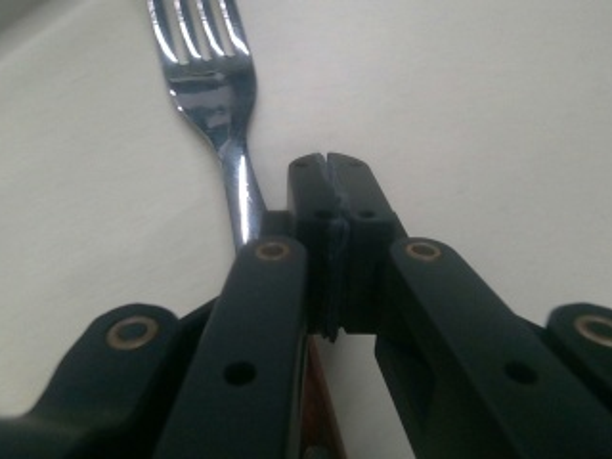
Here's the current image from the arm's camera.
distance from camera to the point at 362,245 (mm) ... 83
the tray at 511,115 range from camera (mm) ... 125
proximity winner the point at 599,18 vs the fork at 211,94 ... fork at 211,94
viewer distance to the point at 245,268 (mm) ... 74
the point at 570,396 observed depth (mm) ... 50
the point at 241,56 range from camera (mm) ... 116
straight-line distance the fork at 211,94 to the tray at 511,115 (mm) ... 89
